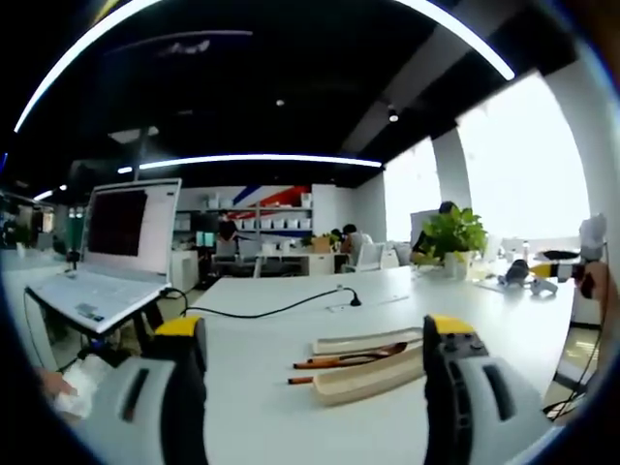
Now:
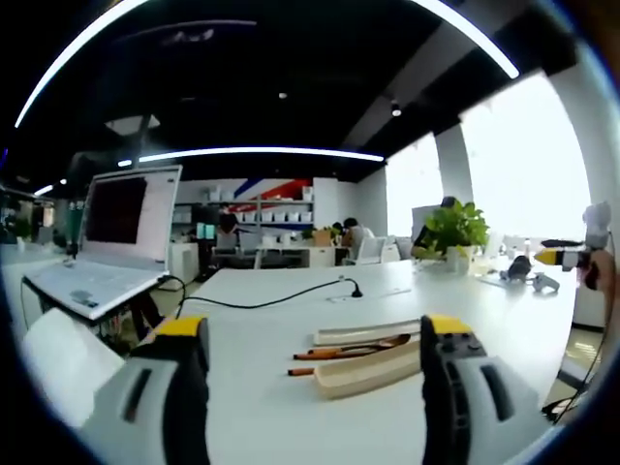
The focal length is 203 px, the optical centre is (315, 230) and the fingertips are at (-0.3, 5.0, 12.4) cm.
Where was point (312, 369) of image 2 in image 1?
[311, 378]
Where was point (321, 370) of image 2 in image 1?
[319, 378]
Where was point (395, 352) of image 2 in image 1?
[392, 360]
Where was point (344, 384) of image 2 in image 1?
[342, 391]
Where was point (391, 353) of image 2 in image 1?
[388, 361]
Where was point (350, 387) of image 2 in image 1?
[348, 395]
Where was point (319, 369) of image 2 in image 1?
[317, 378]
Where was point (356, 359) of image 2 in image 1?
[354, 368]
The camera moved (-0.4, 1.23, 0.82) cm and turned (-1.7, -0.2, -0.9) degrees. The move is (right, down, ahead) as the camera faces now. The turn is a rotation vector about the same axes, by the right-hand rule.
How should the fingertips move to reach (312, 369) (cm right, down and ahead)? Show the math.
Same point in image 1: (311, 378)
Lens distortion: too large to triangulate
Depth ≈ 24.4 cm
Right of the camera ≈ -0.4 cm
Down from the camera ≈ 20.3 cm
From the fingertips = (right, down, depth) − fingertips = (-0.4, 20.3, 24.4) − (-0.3, 5.0, 12.4) = (-0.1, 15.3, 12.0) cm
Between the fingers? no
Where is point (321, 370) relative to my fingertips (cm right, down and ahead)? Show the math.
Same point in image 1: (319, 378)
Lens distortion: too large to triangulate
Depth ≈ 22.9 cm
Right of the camera ≈ 0.8 cm
Down from the camera ≈ 19.2 cm
From the fingertips = (right, down, depth) − fingertips = (0.8, 19.2, 22.9) − (-0.3, 5.0, 12.4) = (1.1, 14.2, 10.5) cm
Between the fingers? no
